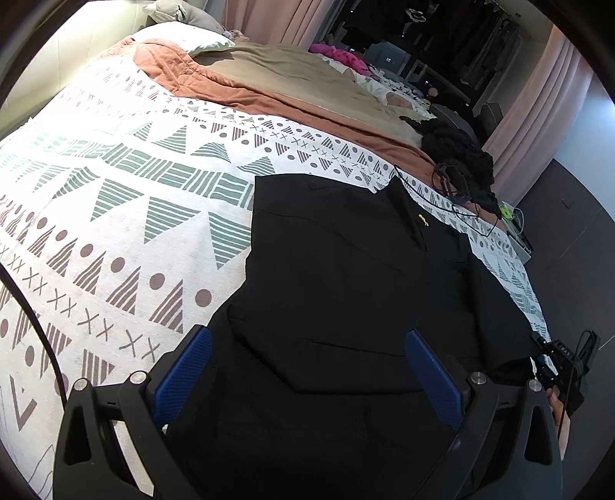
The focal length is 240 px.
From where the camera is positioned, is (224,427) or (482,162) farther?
(482,162)

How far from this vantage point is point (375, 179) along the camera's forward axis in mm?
477

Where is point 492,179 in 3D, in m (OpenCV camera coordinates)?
(0.694, -0.302, 0.641)

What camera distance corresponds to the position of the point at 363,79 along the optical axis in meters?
1.046

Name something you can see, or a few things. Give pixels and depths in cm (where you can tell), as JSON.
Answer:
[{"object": "thin cable", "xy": [453, 200]}, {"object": "black garment", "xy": [346, 277], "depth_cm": 23.5}, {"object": "white pillow", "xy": [181, 39]}, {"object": "patterned bedspread", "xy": [135, 200], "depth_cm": 21.6}]

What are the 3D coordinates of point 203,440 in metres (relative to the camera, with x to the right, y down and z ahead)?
(-0.064, 0.112, 0.105)

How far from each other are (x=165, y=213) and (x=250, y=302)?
0.148 m

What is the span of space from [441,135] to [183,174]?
0.849 metres

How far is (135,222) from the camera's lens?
20.0cm

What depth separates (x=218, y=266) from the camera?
210 mm

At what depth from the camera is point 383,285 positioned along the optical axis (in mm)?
251

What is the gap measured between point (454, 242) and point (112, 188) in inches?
23.03

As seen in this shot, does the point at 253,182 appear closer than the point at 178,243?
No

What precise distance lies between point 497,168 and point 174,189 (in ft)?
5.562

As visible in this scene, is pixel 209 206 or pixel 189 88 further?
pixel 189 88

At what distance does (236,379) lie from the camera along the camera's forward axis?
0.141 m

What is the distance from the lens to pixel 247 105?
20.10 inches

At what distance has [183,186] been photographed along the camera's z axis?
0.857 feet
